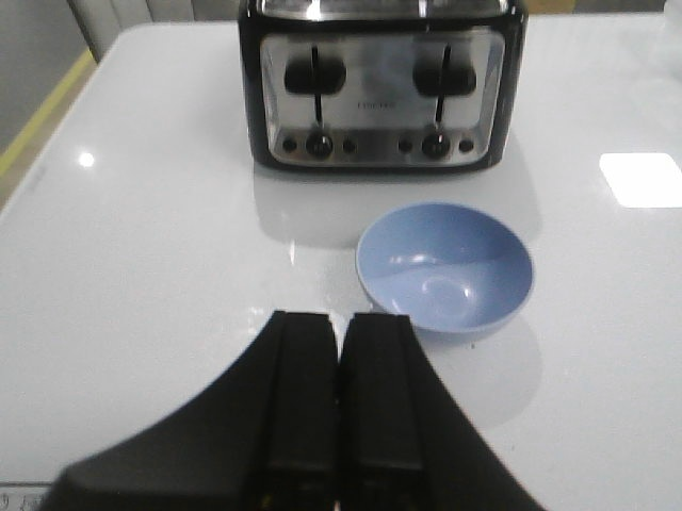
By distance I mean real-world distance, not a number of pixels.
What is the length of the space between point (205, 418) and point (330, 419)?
0.74 inches

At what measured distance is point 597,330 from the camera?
0.419 meters

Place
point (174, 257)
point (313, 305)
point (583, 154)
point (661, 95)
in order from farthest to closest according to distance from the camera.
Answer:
point (661, 95) > point (583, 154) > point (174, 257) > point (313, 305)

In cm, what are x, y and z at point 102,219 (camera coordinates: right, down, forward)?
(-23.6, -1.2, 51.9)

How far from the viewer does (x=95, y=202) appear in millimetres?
536

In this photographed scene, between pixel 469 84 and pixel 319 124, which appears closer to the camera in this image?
pixel 469 84

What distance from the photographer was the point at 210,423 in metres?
0.074

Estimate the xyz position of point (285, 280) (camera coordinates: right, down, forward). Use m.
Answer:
(-0.050, 0.043, 0.461)

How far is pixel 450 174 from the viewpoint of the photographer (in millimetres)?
541

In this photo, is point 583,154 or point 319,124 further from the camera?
point 583,154

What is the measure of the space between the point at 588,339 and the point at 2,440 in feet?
1.433

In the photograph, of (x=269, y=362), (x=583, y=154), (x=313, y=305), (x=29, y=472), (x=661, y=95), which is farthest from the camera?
(x=661, y=95)

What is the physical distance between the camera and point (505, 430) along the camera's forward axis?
0.363 metres

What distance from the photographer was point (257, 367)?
90 millimetres

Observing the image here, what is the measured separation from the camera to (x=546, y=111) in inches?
25.09

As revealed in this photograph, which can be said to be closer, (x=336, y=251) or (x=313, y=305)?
(x=313, y=305)

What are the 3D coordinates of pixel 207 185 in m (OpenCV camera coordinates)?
(-0.143, -0.049, 0.554)

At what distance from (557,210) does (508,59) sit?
0.514 feet

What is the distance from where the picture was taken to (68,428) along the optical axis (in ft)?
1.216

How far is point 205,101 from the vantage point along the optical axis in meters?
0.669

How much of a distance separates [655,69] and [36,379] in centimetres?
78.7

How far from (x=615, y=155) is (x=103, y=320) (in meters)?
0.536

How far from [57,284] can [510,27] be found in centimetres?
44.8
